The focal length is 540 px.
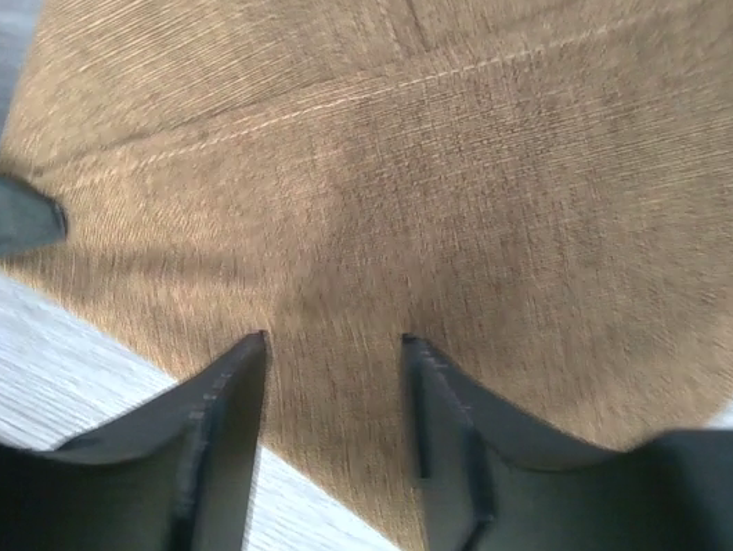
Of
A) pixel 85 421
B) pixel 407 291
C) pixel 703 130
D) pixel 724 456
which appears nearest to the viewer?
pixel 724 456

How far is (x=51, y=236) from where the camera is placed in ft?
0.56

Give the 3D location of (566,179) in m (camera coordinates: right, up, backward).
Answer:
(0.052, 0.025, -0.145)

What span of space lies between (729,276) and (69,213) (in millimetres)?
192

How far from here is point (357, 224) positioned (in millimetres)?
160

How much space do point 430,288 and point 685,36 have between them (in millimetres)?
88

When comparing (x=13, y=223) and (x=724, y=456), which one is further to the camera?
(x=13, y=223)

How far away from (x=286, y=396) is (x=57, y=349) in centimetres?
10.2

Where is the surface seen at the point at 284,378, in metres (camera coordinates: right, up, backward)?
(-0.026, -0.032, -0.168)

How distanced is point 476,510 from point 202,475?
0.139 feet

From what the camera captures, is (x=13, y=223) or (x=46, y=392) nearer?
(x=13, y=223)

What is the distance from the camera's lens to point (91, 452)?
0.07 metres

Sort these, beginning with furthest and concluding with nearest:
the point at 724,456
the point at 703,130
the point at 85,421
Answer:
1. the point at 85,421
2. the point at 703,130
3. the point at 724,456

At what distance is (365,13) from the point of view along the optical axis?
153 mm

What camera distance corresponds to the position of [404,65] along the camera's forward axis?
152mm

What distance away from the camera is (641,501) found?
0.133 feet

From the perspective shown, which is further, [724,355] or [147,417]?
[724,355]

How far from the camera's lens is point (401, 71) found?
0.15m

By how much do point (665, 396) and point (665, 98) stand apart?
77mm

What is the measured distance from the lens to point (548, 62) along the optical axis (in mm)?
142

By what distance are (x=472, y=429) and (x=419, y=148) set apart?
3.64 inches

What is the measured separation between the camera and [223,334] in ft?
0.56

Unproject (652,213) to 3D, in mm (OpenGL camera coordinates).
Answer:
(73, 16, -140)
